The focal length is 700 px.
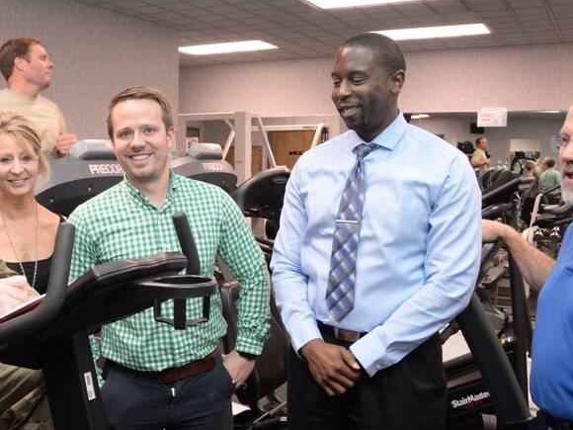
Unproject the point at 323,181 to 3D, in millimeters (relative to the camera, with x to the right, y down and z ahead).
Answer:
(103, -95, 2081)

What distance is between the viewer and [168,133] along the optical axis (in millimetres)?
2125

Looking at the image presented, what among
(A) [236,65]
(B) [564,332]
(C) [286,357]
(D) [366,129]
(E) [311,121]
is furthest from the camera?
(A) [236,65]

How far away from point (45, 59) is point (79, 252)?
1919 millimetres

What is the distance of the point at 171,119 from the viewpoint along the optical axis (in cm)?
217

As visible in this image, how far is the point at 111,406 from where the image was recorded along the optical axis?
6.34 ft

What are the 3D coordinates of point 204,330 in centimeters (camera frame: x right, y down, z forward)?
(-24, 34, 201)

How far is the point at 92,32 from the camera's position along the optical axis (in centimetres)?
741

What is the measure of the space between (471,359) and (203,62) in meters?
9.87

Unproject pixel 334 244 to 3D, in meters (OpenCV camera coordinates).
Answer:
(0.13, 0.09, 2.00)

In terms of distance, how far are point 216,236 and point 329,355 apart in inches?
19.9

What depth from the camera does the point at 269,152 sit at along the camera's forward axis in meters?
7.33

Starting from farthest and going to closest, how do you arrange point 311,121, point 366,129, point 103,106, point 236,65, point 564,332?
1. point 236,65
2. point 311,121
3. point 103,106
4. point 366,129
5. point 564,332

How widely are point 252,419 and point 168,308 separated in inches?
43.4

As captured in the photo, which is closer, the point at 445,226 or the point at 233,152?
the point at 445,226

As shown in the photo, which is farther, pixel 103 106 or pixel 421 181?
pixel 103 106

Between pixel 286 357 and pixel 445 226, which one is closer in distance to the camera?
pixel 445 226

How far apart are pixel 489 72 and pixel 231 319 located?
9686 mm

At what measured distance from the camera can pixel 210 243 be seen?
2.10m

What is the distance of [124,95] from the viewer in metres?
2.09

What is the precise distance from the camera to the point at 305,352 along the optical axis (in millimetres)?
1967

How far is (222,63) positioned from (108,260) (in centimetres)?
1036

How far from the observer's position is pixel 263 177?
3050 mm
